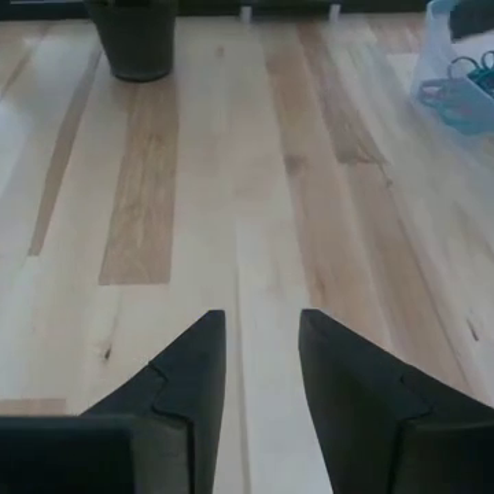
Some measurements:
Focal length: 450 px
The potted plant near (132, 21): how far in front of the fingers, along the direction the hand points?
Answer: roughly 33.7 cm
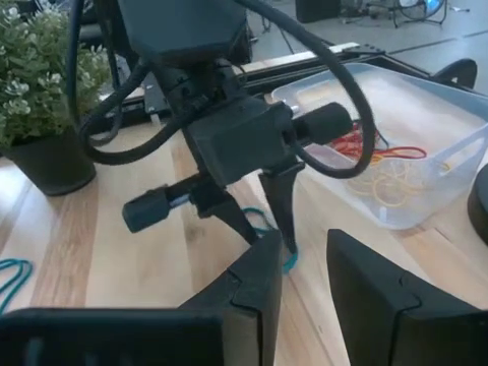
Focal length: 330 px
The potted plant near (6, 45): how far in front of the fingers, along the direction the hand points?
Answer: roughly 20.5 cm
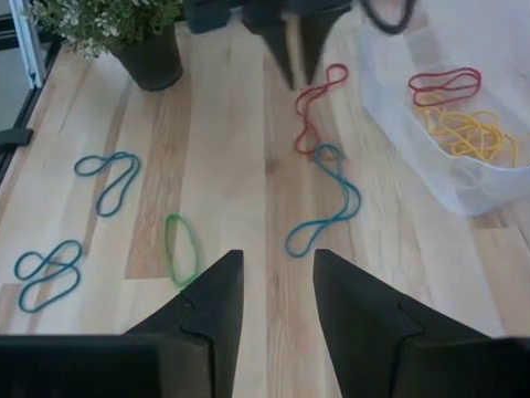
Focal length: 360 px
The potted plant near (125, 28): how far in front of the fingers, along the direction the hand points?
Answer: roughly 29.5 cm
